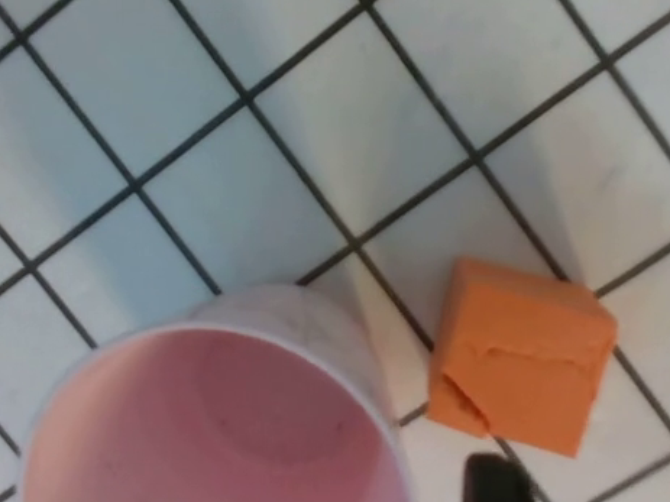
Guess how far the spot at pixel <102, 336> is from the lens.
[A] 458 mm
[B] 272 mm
B
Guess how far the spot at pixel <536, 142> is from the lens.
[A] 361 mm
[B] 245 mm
B
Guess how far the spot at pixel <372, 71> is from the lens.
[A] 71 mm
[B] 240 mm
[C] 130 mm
B
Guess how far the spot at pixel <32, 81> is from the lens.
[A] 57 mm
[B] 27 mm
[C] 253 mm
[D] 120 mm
C
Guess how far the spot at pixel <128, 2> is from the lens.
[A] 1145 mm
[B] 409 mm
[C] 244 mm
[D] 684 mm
C
